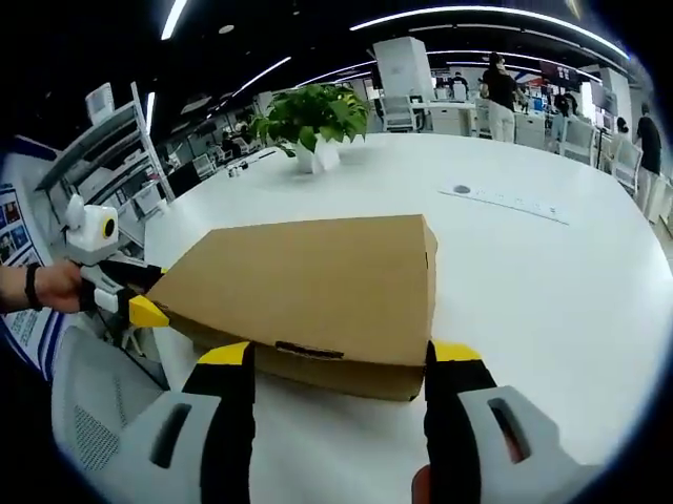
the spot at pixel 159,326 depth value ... 15.5 centimetres
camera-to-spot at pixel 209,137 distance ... 498.2 centimetres
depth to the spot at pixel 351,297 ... 13.0 centimetres
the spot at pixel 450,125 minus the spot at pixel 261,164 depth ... 120.8 centimetres
